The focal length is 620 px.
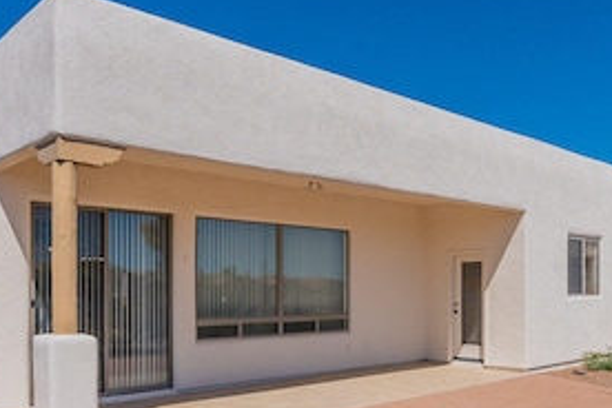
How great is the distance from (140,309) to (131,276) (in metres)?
0.54

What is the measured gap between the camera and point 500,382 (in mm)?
11090

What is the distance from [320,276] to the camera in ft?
39.7

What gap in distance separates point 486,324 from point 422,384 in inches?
108

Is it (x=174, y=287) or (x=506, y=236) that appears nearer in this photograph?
(x=174, y=287)

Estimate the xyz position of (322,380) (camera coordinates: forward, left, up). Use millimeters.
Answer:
(11334, -333, -3332)

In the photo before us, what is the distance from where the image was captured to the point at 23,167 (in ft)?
29.0

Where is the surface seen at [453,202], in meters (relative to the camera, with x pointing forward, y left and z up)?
(11.83, -2.88, -0.01)

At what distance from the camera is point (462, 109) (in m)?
11.9

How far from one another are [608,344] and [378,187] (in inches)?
341

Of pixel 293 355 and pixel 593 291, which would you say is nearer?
pixel 293 355

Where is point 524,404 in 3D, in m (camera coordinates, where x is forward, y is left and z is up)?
(9.13, -3.45, -3.17)

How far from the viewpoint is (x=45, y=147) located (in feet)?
23.6

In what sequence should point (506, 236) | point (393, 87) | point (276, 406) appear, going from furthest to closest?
point (506, 236)
point (393, 87)
point (276, 406)

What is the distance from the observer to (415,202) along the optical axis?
13289 mm

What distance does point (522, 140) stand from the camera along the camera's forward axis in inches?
508

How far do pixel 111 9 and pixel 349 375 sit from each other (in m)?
7.57

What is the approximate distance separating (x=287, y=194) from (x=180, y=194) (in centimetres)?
211

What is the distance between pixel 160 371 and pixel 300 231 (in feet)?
11.9

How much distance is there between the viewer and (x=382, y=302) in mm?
13023

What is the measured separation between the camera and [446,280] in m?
13.6

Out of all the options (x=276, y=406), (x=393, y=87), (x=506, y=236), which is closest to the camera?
(x=276, y=406)

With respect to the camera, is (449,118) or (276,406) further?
(449,118)
